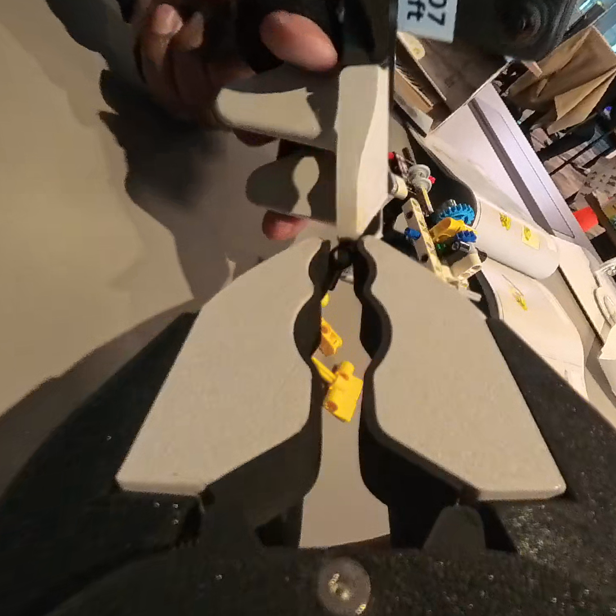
Q1. I'd like the distance from the camera to pixel [16, 468].
A1. 5.2 inches

Q2. Identify the one closer to the camera: pixel [295, 32] or pixel [209, 192].
A2. Pixel [295, 32]

Q3. Distance from pixel [344, 525] to pixel [209, 192]?
A3. 6.3 inches

Q4. Kindly provide the distance between pixel [144, 362] and pixel [325, 362].
A4. 5.3 inches

Q5. distance pixel [596, 45] and pixel [295, 32]
A5. 152.0 inches

Q6. Tell me: pixel [325, 362] or pixel [344, 525], which is nearer the camera?
A6. Pixel [344, 525]

